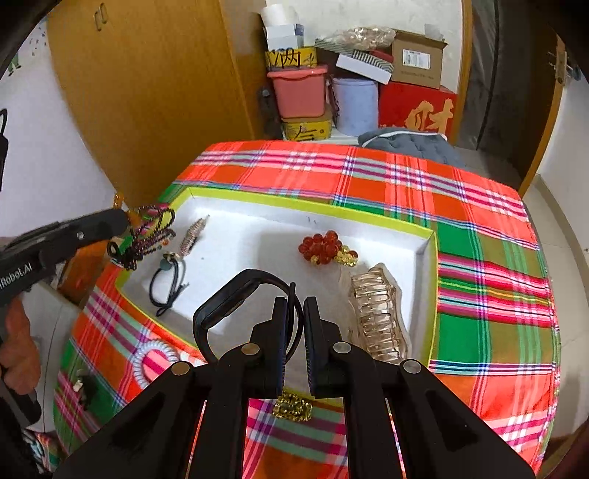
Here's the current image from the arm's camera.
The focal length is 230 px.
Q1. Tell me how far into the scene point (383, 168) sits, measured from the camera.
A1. 27.8 cm

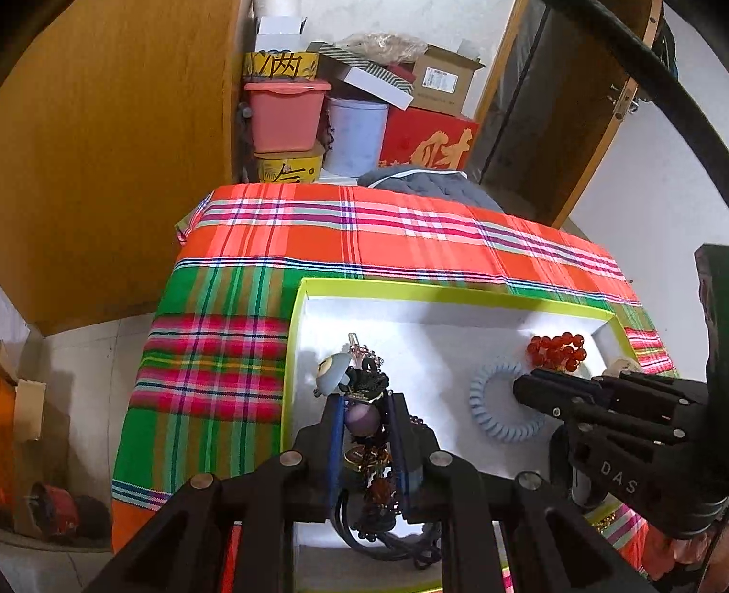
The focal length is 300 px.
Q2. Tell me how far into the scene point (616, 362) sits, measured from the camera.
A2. 15.3 cm

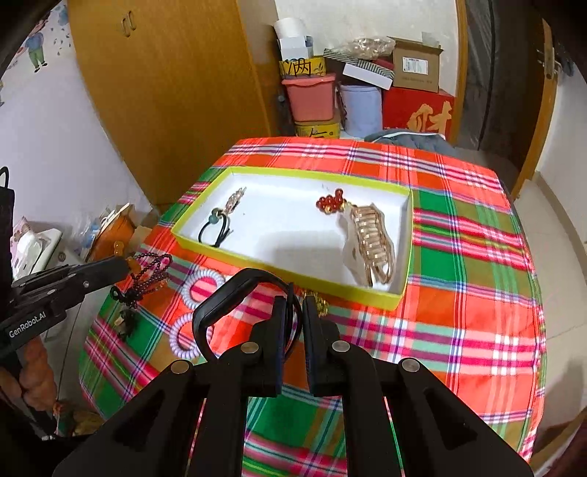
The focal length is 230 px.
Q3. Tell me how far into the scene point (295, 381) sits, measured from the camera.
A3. 17.0 cm

